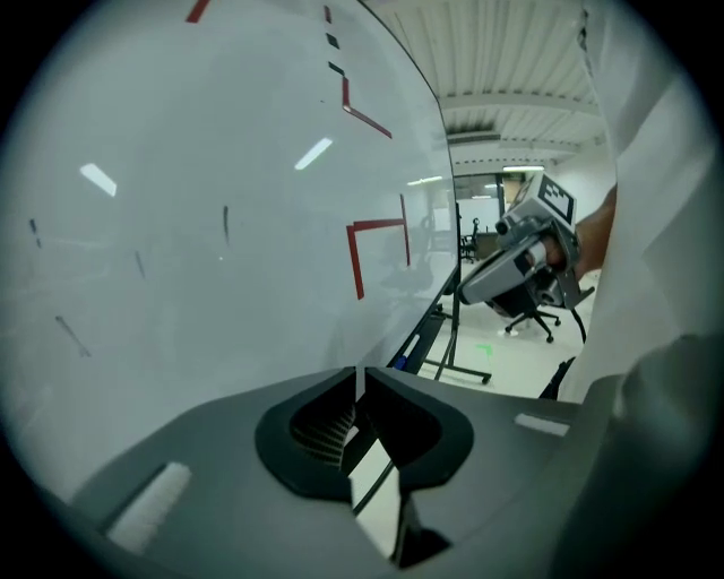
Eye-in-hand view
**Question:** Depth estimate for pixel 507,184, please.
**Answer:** Approx. 3631 mm.

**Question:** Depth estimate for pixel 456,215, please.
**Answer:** Approx. 747 mm.

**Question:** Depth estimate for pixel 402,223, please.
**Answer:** Approx. 263 mm.

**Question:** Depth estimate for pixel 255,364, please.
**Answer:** Approx. 101 mm.

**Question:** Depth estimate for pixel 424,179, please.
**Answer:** Approx. 350 mm.

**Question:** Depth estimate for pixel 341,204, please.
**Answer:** Approx. 156 mm.

